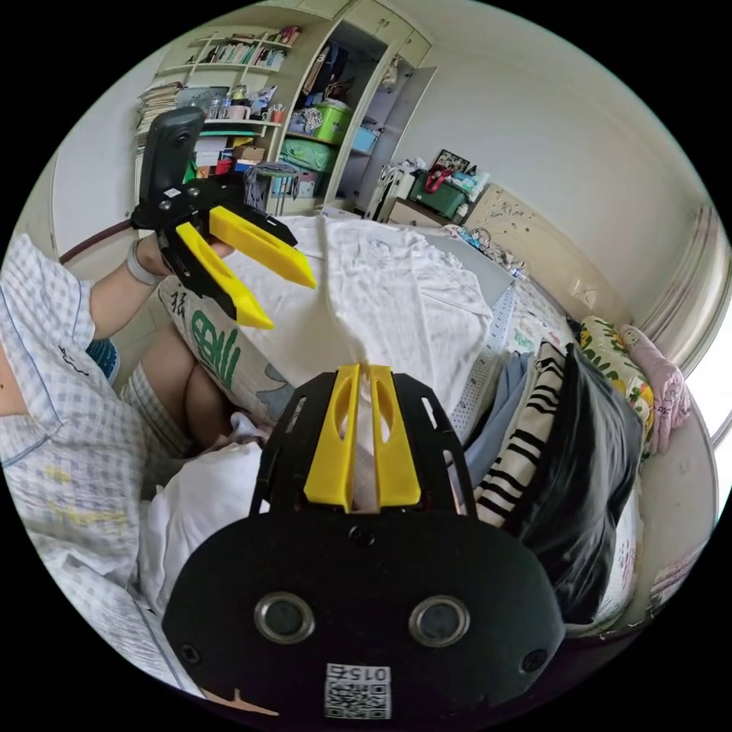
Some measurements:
| the spot at [528, 401] camera depth | 23.7 cm. |
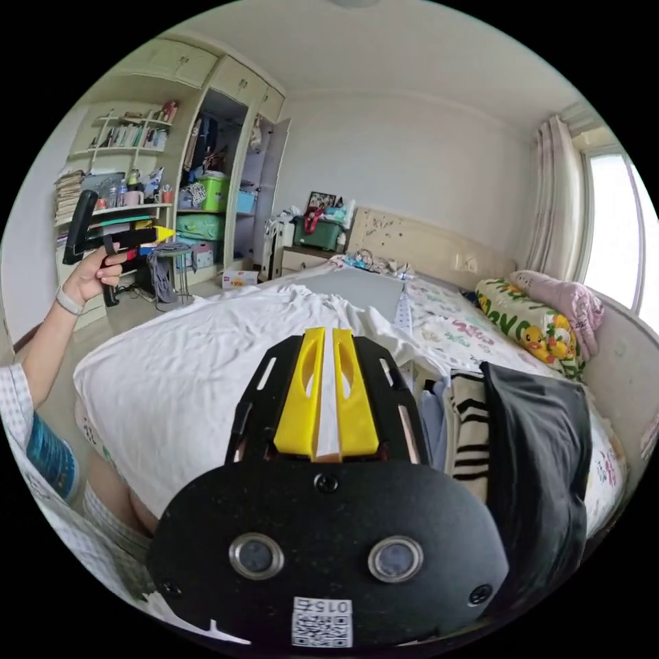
| the spot at [393, 311] camera depth | 72.3 cm. |
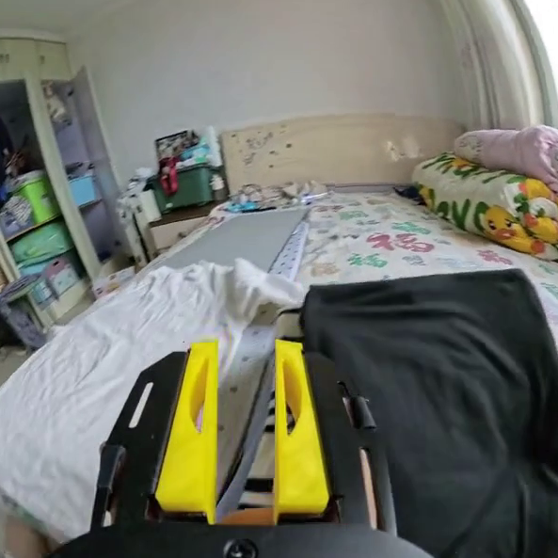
| the spot at [485, 339] camera depth | 20.2 cm. |
